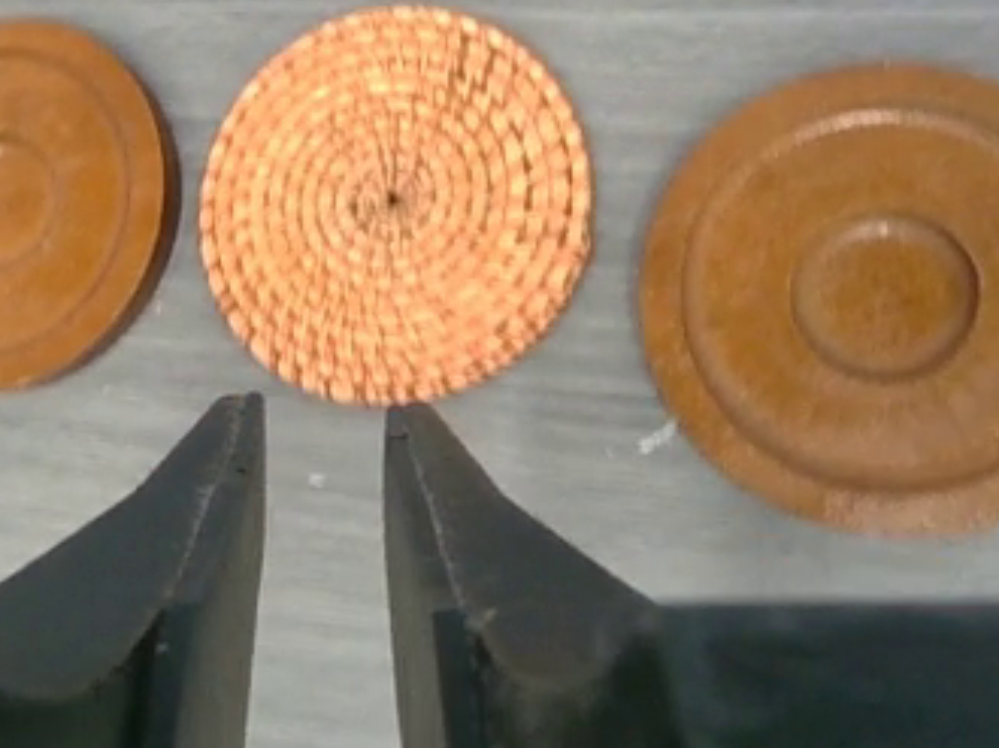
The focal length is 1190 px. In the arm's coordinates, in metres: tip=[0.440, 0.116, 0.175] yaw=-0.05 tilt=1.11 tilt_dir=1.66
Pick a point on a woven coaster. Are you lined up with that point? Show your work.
Woven coaster: pixel (395, 201)
Going straight down, the gripper lands at: (507, 484)
Offset right in the picture: about -0.026 m
Offset up in the picture: about 0.074 m
Picture right, in the arm's axes = (cos(yaw), sin(yaw)) = (cos(-0.05), sin(-0.05)) = (0.999, -0.050)
Picture up, in the arm's axes = (-sin(yaw), cos(yaw)) = (0.050, 0.999)
Move = offset right * picture right + offset up * picture up = -0.026 * (0.999, -0.050) + 0.074 * (0.050, 0.999) = (-0.022, 0.075) m
New position = tip + move = (0.440, 0.116) + (-0.022, 0.075) = (0.418, 0.191) m
Distance to move = sqrt((-0.022)^2 + 0.075^2) = 0.078 m
Lined up (within 0.02 m)? 0.078 >= 0.02, so no
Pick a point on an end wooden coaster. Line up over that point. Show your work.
End wooden coaster: pixel (894, 292)
Going straight down, the gripper lands at: (507, 484)
Offset right in the picture: about 0.092 m
Offset up in the picture: about 0.041 m
Picture right, in the arm's axes = (cos(yaw), sin(yaw)) = (cos(-0.05), sin(-0.05)) = (0.999, -0.050)
Picture up, in the arm's axes = (-sin(yaw), cos(yaw)) = (0.050, 0.999)
Move = offset right * picture right + offset up * picture up = 0.092 * (0.999, -0.050) + 0.041 * (0.050, 0.999) = (0.094, 0.036) m
New position = tip + move = (0.440, 0.116) + (0.094, 0.036) = (0.534, 0.152) m
Distance to move = sqrt(0.094^2 + 0.036^2) = 0.101 m
Already lined up (within 0.02 m)? 0.101 >= 0.02, so no
